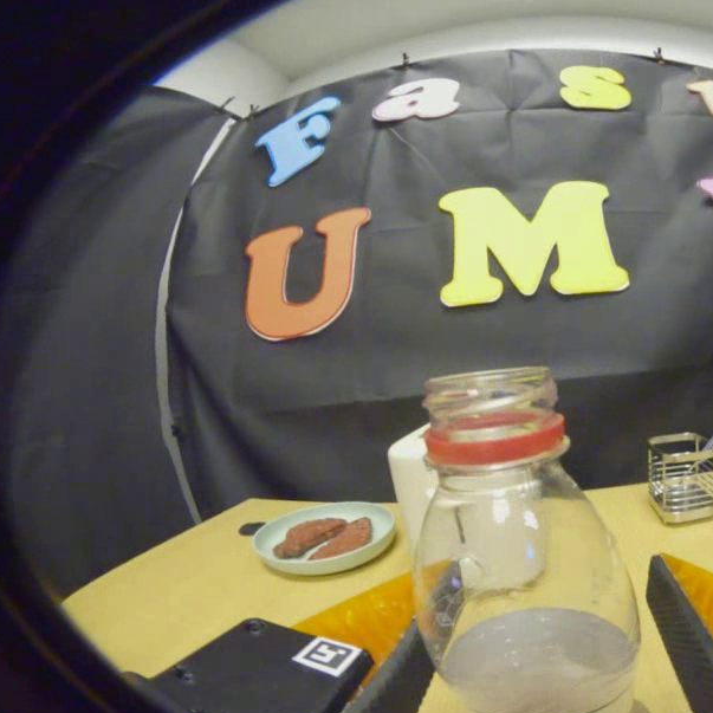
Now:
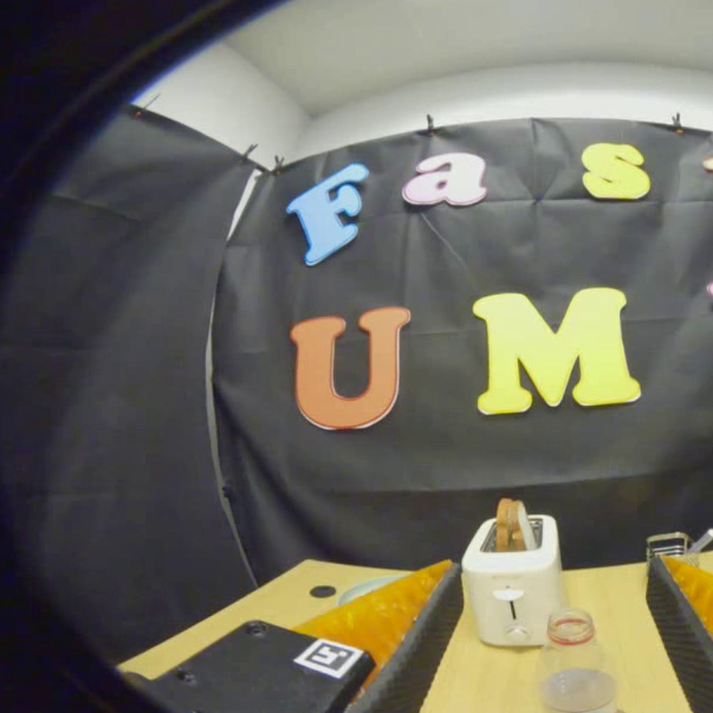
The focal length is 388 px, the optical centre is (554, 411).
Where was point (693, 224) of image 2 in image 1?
[678, 132]
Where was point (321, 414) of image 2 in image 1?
[269, 324]
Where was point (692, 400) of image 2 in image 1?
[688, 292]
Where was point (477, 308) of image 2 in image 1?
[443, 202]
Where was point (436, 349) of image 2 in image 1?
[397, 244]
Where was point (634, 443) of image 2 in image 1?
[625, 337]
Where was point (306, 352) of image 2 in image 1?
[260, 264]
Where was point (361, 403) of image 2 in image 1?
[312, 307]
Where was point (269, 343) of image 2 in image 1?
[224, 264]
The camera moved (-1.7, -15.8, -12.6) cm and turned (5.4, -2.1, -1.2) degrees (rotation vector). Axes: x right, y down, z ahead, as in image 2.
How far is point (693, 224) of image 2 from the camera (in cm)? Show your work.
Same point in image 1: (678, 132)
Lens distortion: too large to triangulate
Depth ≈ 85.2 cm
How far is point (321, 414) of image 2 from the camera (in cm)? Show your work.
Same point in image 1: (269, 324)
Lens distortion: too large to triangulate
Depth ≈ 78.5 cm
